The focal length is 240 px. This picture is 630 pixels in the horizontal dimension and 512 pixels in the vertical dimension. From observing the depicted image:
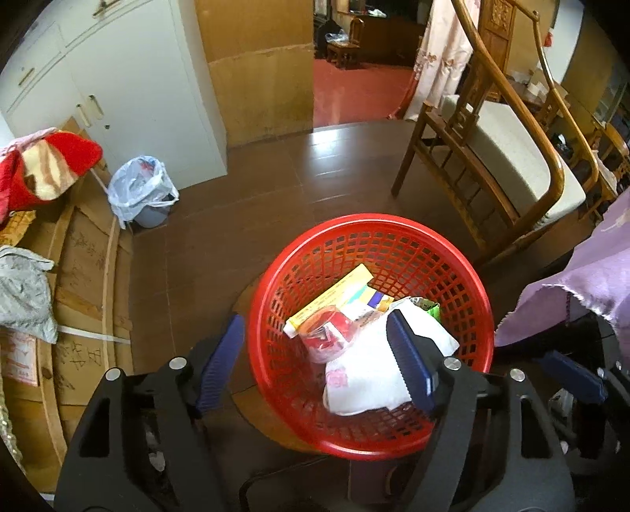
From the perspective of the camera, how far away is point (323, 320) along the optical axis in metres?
0.207

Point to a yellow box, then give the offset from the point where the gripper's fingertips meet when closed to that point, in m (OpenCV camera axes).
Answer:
[335,295], offset (0.020, 0.010, 0.113)

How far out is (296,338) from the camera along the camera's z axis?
0.239m

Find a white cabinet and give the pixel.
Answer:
[129,79]

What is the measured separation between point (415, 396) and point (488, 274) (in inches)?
37.58

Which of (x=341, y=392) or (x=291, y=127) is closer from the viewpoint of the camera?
(x=341, y=392)

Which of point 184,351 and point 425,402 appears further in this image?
point 184,351

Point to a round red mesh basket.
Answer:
(486, 314)

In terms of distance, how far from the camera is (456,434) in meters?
0.041

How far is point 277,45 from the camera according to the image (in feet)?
2.726

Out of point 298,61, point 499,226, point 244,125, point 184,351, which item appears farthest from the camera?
point 244,125

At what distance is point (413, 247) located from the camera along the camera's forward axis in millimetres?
225

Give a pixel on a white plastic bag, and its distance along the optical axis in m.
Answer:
(366,377), 0.167 m

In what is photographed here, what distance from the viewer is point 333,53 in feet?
7.172

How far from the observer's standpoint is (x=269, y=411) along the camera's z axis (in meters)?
0.283

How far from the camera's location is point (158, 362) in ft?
2.024

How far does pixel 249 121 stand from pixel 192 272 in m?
0.882

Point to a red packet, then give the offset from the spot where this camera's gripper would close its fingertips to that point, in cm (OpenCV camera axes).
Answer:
[327, 338], offset (1.0, 3.8, 6.4)

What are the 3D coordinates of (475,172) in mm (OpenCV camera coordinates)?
(403, -200, 489)

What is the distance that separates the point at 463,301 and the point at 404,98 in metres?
1.660

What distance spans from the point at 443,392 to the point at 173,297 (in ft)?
2.804

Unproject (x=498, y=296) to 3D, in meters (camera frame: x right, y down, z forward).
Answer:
(0.712, 0.175, 0.734)

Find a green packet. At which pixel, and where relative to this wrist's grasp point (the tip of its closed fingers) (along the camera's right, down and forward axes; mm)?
[432, 311], offset (116, 25, 85)
